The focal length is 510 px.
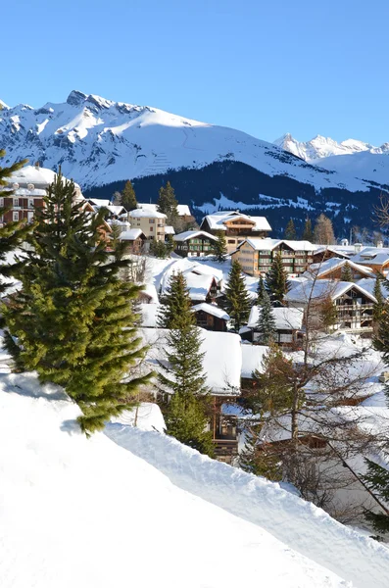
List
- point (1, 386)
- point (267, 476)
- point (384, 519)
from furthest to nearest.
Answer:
point (267, 476)
point (384, 519)
point (1, 386)

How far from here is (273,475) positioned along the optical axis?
1998cm

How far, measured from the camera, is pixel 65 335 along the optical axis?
10570mm

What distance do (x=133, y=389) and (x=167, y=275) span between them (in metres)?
59.1

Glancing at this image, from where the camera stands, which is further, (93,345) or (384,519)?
(384,519)

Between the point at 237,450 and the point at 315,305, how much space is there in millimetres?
15642

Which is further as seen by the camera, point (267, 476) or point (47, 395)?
point (267, 476)

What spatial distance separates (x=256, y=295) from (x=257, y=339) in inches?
751

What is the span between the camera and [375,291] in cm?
6353

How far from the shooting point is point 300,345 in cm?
1892

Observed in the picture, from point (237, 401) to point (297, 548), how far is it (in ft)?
84.0

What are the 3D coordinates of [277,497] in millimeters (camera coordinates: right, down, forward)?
(2249, 5490, 13680)

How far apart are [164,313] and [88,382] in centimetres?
3127

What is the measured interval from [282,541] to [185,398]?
53.9ft

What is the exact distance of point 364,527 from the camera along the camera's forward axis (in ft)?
64.1

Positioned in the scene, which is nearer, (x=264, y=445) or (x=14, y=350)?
(x=14, y=350)

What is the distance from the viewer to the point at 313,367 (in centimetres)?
1661

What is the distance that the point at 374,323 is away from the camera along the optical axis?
1813 inches

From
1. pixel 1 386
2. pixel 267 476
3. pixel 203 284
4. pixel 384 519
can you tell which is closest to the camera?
pixel 1 386

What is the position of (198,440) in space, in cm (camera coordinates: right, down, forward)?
(18, 682, 2359)

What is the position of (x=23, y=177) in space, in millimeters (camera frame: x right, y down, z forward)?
(-25554, -17304, 75500)

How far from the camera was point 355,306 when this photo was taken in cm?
6250

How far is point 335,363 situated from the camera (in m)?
16.4
